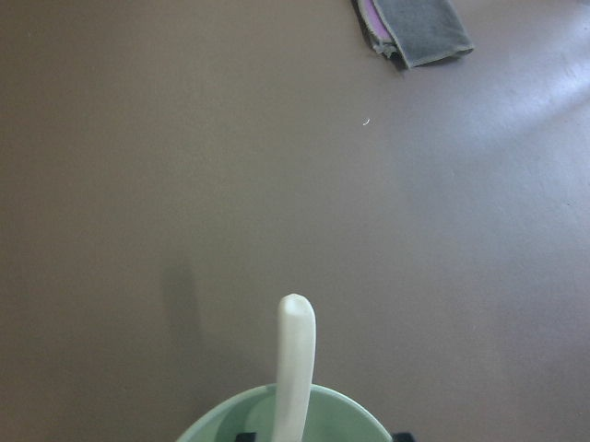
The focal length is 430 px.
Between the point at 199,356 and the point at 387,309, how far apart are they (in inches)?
5.25

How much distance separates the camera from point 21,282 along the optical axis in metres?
0.204

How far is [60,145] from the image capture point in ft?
0.765

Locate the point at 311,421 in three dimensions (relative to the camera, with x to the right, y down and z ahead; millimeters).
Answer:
(8, 99, 215)

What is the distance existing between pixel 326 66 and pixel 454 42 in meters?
0.168

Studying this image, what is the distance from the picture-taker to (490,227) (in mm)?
375

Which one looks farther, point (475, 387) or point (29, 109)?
point (475, 387)

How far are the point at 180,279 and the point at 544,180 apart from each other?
0.385m

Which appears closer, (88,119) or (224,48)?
(88,119)

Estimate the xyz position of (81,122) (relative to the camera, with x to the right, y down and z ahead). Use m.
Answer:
(-0.121, -0.058, 0.243)

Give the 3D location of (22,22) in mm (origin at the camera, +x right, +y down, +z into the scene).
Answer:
(-157, -116, 246)

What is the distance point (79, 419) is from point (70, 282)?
6.5 centimetres

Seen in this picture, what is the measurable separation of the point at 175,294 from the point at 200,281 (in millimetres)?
16

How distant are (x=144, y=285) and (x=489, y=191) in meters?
0.310

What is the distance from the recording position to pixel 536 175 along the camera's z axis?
0.435 meters

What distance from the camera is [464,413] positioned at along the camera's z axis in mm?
296

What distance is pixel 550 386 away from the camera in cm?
34.3

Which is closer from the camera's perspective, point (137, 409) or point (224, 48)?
point (137, 409)

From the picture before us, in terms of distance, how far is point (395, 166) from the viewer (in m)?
0.347

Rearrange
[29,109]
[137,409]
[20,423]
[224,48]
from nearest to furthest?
1. [20,423]
2. [137,409]
3. [29,109]
4. [224,48]

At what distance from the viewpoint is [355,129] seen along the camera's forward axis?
13.41 inches

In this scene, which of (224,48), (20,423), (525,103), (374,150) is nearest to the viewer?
(20,423)

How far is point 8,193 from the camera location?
214 mm
